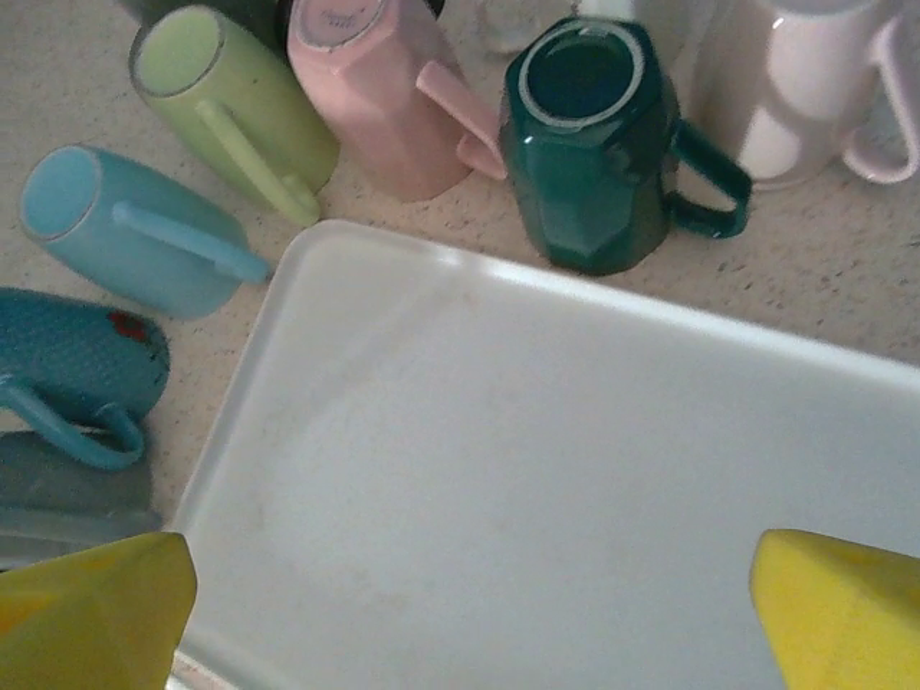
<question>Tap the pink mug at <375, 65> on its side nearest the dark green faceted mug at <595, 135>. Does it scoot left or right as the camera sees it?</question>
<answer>left</answer>
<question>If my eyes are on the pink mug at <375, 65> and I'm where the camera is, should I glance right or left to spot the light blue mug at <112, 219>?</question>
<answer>left</answer>
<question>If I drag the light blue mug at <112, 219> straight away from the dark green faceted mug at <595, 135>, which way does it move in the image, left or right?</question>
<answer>left</answer>
